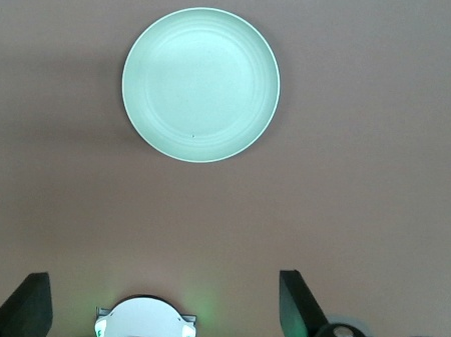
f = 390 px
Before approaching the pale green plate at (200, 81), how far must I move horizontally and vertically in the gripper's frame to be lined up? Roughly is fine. right: 3 centimetres, up: 9 centimetres
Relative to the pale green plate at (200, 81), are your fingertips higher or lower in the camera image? lower
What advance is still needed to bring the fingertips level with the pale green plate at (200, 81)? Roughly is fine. 42 centimetres
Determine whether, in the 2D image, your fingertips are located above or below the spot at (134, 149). below
